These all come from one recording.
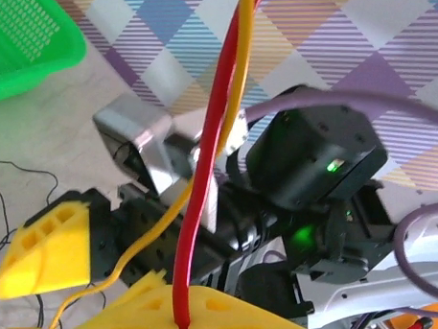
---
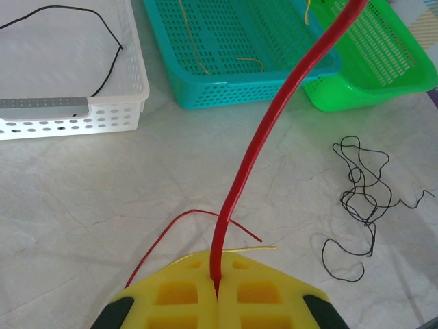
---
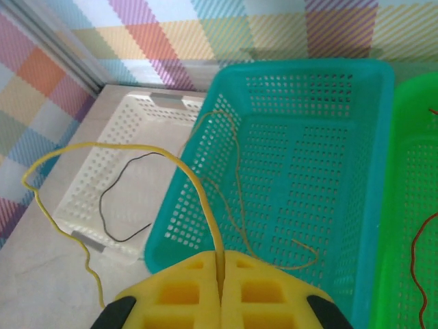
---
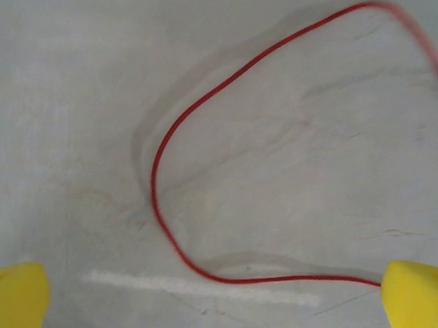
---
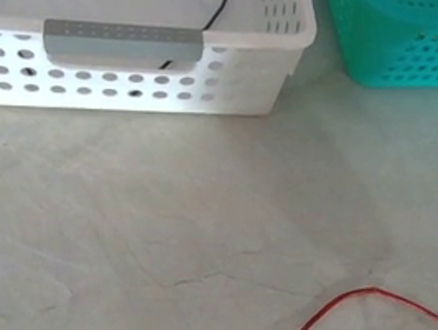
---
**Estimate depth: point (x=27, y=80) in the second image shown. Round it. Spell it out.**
thirty-four centimetres

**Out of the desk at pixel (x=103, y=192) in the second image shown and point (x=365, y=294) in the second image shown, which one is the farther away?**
point (x=365, y=294) in the second image shown

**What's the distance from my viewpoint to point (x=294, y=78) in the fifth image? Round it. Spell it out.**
forty-five centimetres

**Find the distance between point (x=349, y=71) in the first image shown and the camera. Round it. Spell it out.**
sixty-three centimetres

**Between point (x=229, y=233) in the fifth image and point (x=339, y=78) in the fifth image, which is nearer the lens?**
point (x=229, y=233) in the fifth image

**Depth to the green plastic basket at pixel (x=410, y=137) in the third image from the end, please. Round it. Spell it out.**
thirty-nine centimetres

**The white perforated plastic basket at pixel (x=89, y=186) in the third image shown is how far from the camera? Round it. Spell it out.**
fifty-two centimetres

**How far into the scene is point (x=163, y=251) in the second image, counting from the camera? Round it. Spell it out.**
thirty-one centimetres

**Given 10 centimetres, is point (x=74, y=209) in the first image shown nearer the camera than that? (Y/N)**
N

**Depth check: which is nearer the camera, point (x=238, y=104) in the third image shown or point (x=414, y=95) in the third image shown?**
point (x=414, y=95) in the third image shown

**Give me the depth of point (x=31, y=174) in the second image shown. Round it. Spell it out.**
thirty centimetres

